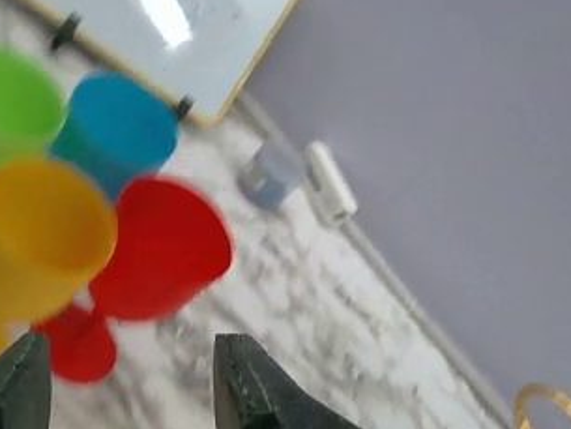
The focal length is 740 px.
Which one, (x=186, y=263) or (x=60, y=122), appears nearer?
(x=60, y=122)

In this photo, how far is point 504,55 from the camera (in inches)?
30.85

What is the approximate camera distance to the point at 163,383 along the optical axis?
23.31 inches

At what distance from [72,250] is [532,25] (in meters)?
0.528

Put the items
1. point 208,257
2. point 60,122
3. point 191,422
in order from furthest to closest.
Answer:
point 191,422
point 208,257
point 60,122

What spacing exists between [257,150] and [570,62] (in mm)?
332

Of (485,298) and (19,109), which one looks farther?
(485,298)

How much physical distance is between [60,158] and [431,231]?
1.675ft

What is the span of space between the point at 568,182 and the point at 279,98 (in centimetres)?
34.0

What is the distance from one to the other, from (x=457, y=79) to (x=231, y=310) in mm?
346

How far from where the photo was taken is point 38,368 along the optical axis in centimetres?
12.2

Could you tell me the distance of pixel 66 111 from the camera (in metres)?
0.469

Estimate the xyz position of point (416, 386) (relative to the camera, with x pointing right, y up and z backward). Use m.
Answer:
(0.135, -0.182, -0.798)

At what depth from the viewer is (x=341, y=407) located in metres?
0.706

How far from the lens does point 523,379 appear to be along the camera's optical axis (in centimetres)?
87.1

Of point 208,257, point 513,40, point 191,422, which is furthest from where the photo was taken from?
point 513,40

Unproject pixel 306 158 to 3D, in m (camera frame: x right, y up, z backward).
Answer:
(0.022, 0.066, -0.902)

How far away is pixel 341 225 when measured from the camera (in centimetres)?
89.5

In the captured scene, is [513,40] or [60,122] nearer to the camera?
[60,122]

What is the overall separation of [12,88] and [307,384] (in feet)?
1.283

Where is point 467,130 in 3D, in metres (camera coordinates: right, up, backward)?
(0.188, 0.088, -0.825)

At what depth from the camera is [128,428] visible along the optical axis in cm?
54.5

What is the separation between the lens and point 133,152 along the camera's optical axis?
536mm
